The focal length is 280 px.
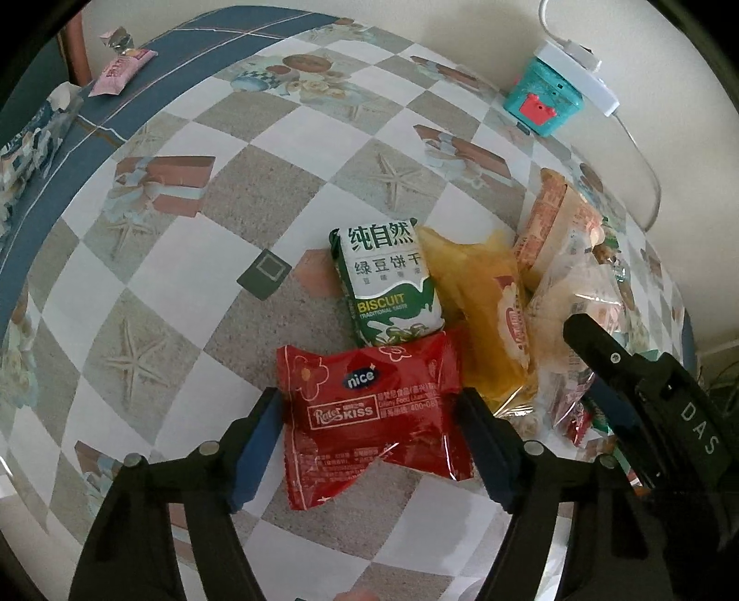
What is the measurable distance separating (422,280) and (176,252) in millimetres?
135

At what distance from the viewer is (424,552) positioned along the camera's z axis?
0.406 feet

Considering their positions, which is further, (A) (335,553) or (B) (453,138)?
(B) (453,138)

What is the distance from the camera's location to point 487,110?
9.44 inches

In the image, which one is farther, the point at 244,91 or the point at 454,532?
the point at 244,91

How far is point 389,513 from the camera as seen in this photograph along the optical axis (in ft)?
0.416

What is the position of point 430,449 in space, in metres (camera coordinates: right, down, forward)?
(0.026, 0.054, 0.107)

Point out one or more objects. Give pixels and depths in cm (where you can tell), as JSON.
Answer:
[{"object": "green-and-white biscuit packet", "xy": [388, 287], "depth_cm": 12.8}, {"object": "yellow plastic packet", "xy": [481, 296], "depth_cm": 12.3}, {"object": "checkered tabletop", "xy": [194, 287], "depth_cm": 13.0}, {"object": "teal box", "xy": [543, 100]}, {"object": "checked worktop", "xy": [185, 259], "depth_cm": 13.1}, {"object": "red Rater Kiss snack packet", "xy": [370, 416], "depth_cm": 10.6}]

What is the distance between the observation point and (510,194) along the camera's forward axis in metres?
0.204

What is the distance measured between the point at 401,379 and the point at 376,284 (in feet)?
0.146

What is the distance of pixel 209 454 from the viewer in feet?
0.219

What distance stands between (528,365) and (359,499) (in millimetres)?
109

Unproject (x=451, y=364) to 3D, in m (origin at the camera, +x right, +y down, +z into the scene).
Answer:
(0.035, 0.019, 0.114)

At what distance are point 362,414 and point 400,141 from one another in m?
0.194

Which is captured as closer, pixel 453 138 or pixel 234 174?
pixel 234 174

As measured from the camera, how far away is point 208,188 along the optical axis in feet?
0.469

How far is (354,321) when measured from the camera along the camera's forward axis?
130 millimetres

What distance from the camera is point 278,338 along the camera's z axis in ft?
0.445
